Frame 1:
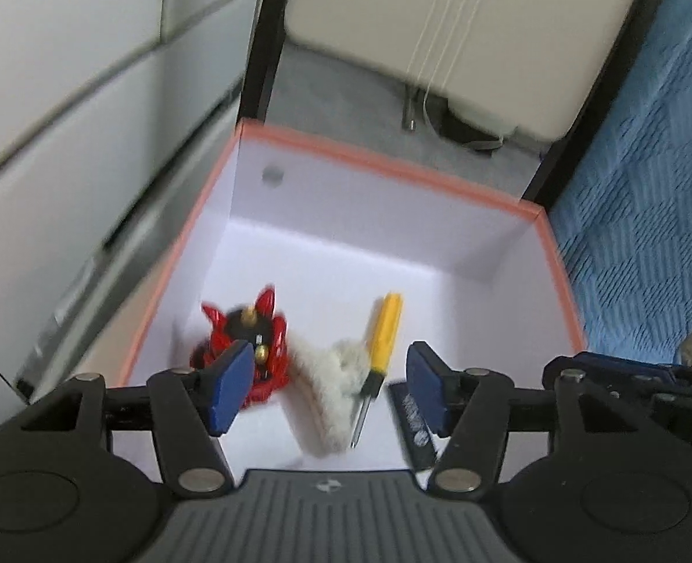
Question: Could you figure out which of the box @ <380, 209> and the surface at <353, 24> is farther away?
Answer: the box @ <380, 209>

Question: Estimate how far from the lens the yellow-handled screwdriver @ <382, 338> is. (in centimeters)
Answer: 38 centimeters

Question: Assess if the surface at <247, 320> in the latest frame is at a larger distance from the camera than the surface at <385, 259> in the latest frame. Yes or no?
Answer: no

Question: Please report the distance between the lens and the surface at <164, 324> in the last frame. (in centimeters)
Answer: 26 centimeters

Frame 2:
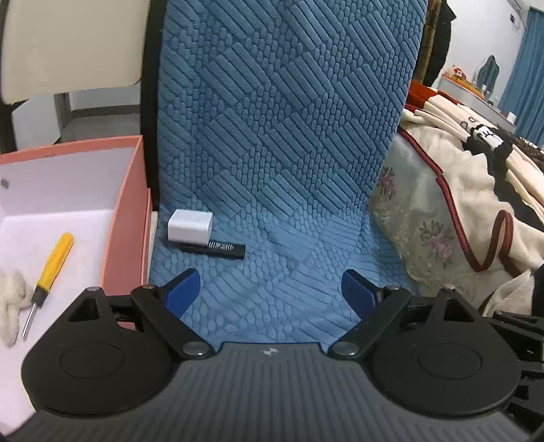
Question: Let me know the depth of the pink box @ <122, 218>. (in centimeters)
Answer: 19 centimeters

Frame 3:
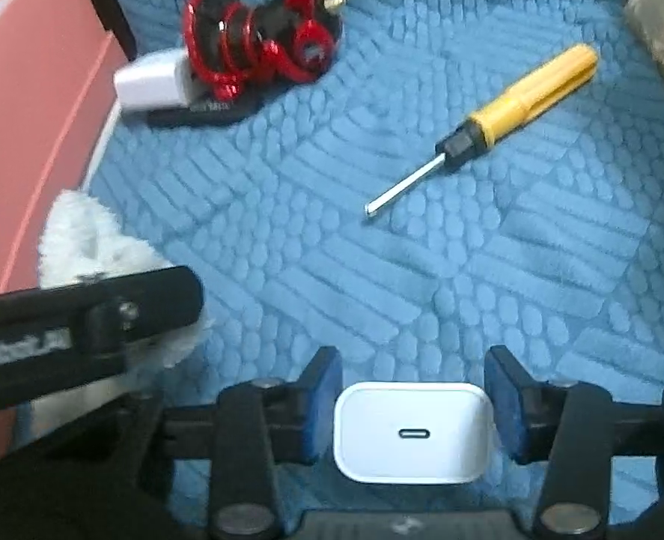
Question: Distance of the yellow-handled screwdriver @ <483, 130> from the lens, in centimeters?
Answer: 25 centimeters

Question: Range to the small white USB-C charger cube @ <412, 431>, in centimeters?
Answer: 12 centimeters

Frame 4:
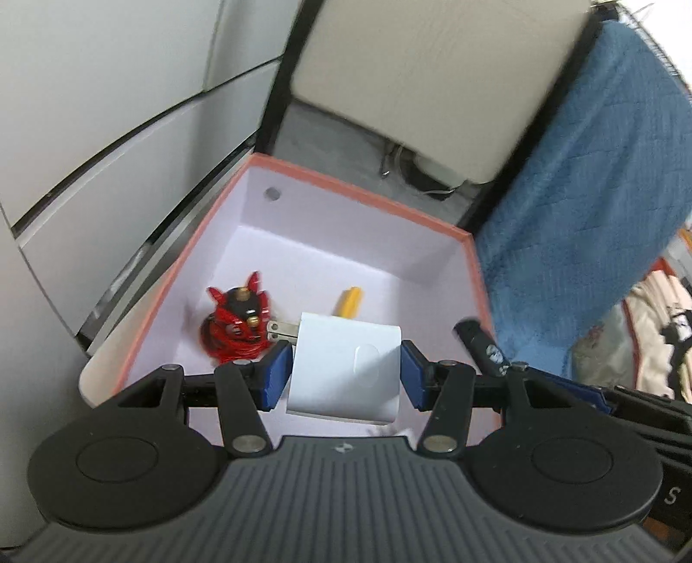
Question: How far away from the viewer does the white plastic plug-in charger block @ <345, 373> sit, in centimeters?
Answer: 13 centimeters

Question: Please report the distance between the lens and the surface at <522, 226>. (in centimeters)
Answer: 40 centimeters

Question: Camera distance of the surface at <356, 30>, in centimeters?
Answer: 31 centimeters

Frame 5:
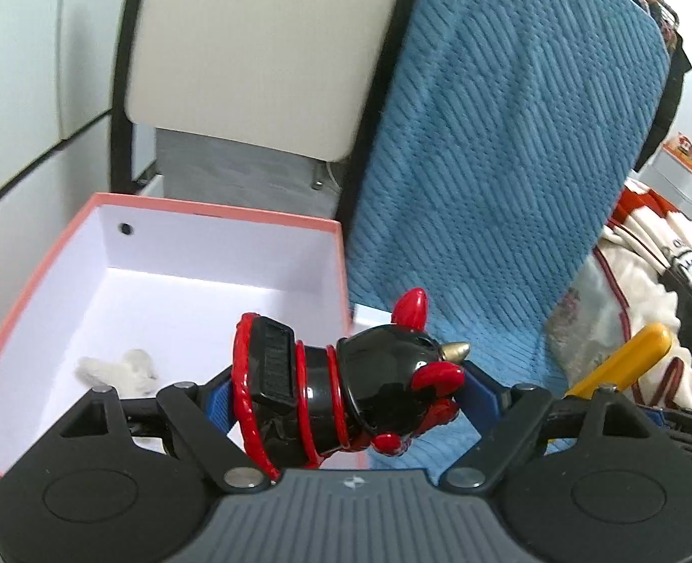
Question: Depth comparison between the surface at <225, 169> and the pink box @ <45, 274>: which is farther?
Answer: the surface at <225, 169>

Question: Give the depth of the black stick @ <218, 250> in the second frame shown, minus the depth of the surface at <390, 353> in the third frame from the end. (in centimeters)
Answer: 9 centimeters

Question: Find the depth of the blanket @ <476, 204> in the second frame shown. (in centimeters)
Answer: 25 centimeters

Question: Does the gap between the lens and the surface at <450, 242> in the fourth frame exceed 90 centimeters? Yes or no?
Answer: no

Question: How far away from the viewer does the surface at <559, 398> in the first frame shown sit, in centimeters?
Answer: 9 centimeters

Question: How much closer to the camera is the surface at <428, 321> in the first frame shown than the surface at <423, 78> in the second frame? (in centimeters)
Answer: 78 centimeters

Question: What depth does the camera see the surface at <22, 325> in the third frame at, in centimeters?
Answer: 10 centimeters

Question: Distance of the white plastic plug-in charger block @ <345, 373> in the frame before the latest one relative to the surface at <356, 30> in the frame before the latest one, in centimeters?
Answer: 38 centimeters

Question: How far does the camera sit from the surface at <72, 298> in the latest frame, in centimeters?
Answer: 35 centimeters

